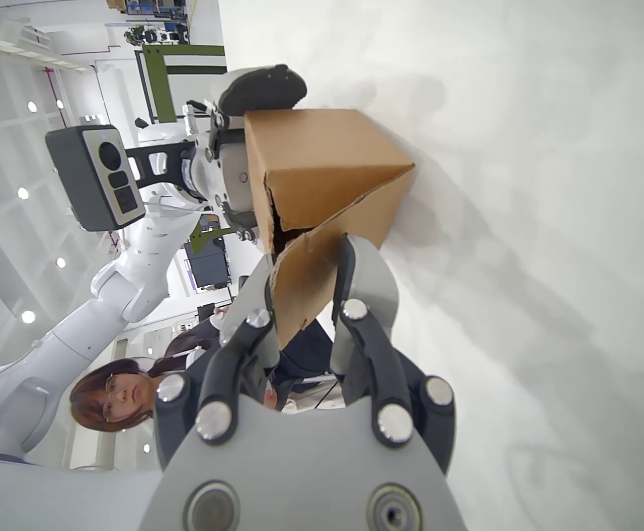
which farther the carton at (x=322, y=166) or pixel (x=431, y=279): Pixel (x=431, y=279)
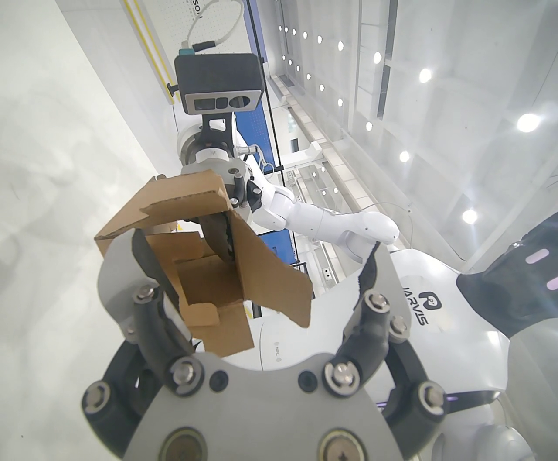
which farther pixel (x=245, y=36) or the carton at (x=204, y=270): Pixel (x=245, y=36)
